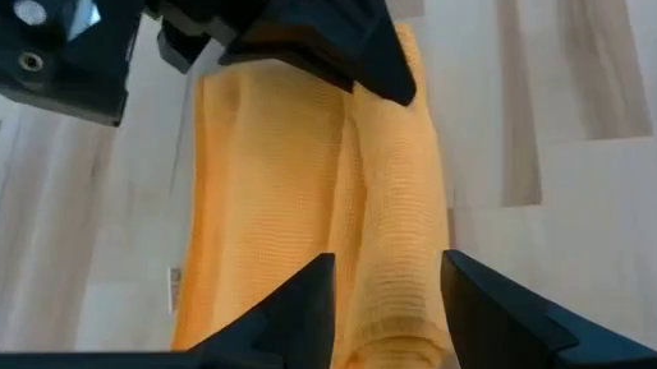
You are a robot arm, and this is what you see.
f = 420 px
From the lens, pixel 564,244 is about 15.5 cm away.
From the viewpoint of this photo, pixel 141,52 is 25.8 cm away.
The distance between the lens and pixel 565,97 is 17.3 cm.
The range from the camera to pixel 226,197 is 20.0 cm.
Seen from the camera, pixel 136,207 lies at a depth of 22.3 cm.
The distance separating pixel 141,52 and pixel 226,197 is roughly 12.2 cm.
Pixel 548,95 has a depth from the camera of 17.5 cm.
